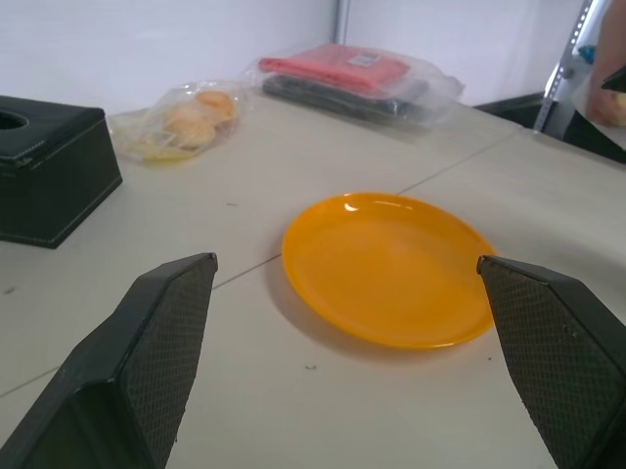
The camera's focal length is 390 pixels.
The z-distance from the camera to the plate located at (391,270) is three hundred fifty-six millimetres.
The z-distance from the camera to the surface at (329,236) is three hundred eighty-five millimetres.
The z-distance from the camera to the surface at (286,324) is three hundred millimetres.
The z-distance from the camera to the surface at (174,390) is seventy-three millimetres.
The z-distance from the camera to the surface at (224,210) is four hundred eighteen millimetres.
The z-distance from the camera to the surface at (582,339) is sixty-five millimetres.
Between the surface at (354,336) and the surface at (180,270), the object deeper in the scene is the surface at (354,336).
